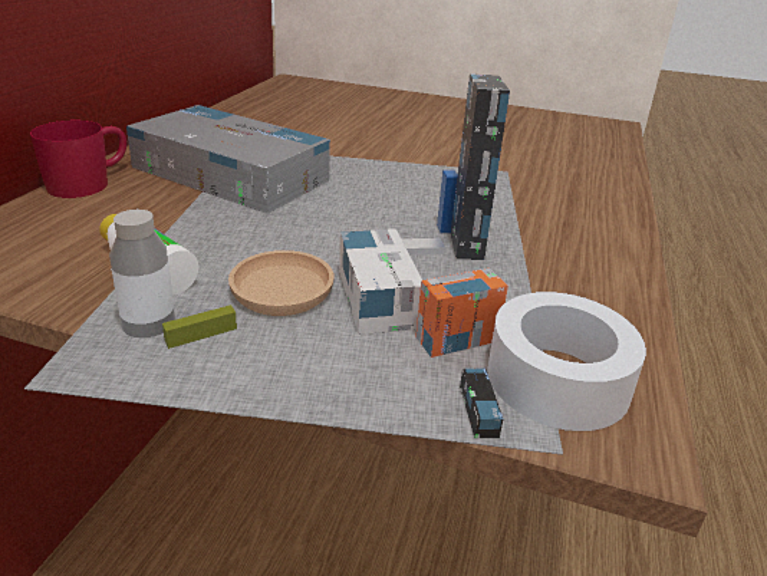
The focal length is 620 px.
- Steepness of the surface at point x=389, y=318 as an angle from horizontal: 90 deg
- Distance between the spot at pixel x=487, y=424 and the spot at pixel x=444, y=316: 9.9 cm
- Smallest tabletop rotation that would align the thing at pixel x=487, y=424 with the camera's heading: 7 deg
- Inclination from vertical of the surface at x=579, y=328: 0 deg
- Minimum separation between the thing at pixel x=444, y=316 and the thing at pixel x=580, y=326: 0.4 cm
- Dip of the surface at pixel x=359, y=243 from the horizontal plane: 0 deg
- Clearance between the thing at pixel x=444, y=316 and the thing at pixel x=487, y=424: 4.0 cm
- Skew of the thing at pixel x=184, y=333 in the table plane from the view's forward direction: 56 deg
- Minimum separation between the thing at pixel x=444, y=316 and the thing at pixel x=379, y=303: 1.0 cm
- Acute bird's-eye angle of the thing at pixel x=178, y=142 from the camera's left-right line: 31 deg
